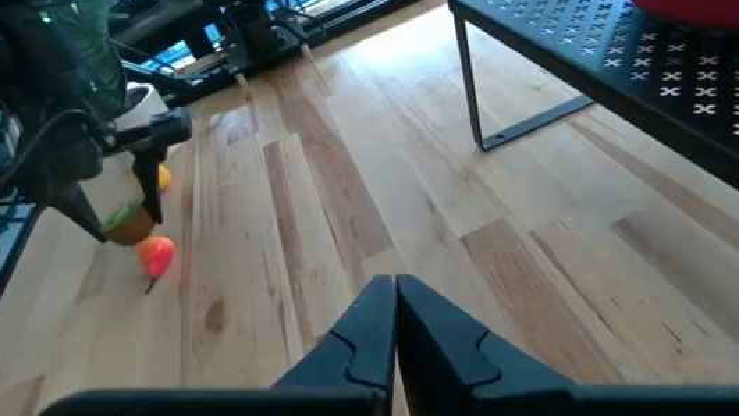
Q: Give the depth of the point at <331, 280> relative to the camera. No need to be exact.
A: 34cm
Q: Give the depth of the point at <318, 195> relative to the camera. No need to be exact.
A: 42cm
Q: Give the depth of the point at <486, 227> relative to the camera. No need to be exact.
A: 33cm
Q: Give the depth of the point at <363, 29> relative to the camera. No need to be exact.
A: 69cm
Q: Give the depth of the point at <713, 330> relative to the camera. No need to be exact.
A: 24cm
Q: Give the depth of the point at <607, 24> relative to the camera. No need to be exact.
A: 22cm
